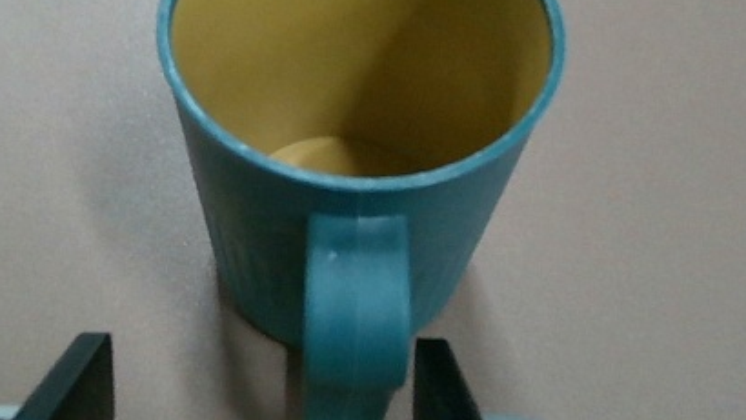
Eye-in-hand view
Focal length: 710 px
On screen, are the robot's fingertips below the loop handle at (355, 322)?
yes
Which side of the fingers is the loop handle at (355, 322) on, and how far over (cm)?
right 1.8cm
